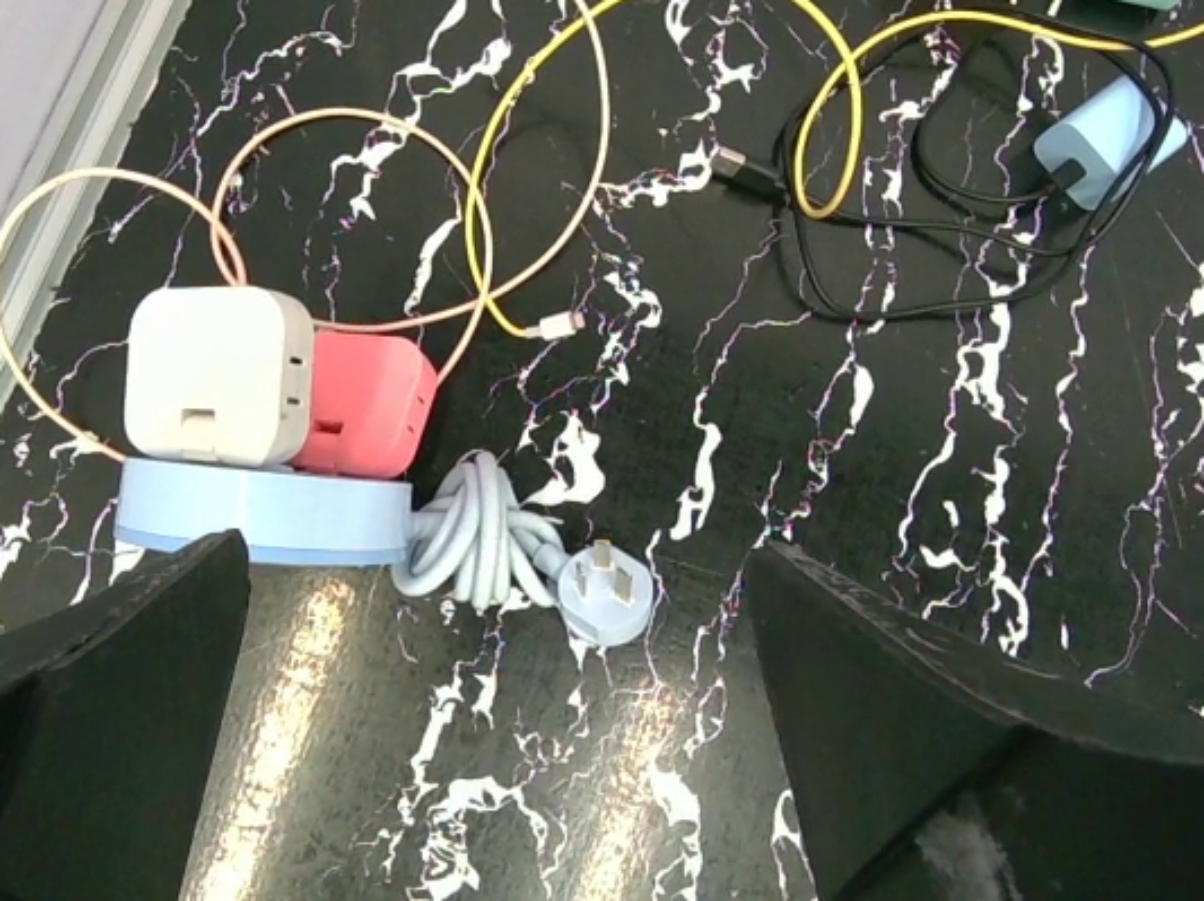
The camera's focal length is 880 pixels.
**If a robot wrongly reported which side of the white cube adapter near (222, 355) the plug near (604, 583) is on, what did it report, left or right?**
left

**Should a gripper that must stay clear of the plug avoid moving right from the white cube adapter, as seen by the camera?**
yes

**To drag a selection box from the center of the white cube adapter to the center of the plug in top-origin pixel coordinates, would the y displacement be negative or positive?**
positive

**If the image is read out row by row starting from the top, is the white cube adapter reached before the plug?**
yes

